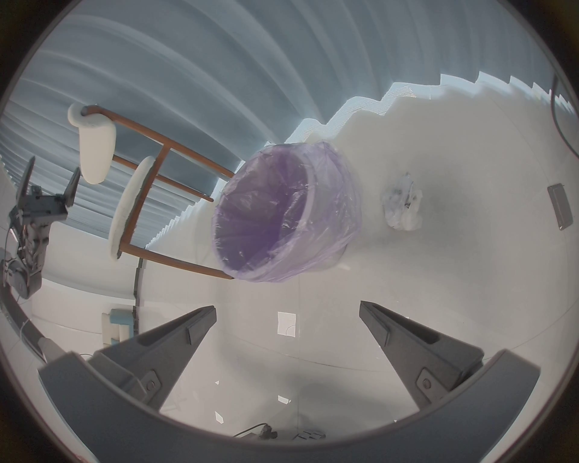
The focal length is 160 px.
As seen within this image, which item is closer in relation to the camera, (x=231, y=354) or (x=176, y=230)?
(x=231, y=354)

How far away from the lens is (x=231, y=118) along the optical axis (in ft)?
1.701

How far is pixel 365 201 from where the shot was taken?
0.370 meters

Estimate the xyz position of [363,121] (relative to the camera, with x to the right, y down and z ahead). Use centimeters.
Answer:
(24.9, -36.9, 42.5)

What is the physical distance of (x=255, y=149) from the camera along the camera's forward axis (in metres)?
0.657

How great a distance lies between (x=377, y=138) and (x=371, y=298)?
0.440m

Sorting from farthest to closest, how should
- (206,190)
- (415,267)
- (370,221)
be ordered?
(206,190) > (370,221) > (415,267)

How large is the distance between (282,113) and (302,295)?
0.622m

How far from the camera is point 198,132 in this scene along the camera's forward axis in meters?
0.505

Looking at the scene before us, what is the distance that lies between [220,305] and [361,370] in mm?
481

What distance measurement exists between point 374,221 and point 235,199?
316 mm

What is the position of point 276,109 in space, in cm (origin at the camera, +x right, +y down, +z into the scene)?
(-4.5, -44.9, 48.4)

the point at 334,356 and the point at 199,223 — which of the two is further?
the point at 199,223

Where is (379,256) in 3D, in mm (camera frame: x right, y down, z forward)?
(194, 52, 308)

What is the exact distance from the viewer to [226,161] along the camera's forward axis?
0.663 metres

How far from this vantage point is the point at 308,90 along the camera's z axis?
1.237 ft

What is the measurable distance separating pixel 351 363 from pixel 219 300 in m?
0.469

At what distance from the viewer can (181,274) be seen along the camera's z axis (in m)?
0.787

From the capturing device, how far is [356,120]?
442 millimetres

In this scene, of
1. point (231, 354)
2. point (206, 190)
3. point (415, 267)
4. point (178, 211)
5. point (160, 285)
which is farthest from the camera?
point (178, 211)

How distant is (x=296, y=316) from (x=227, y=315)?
0.270 meters

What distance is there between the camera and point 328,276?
1.167 ft

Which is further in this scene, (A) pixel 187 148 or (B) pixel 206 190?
(B) pixel 206 190
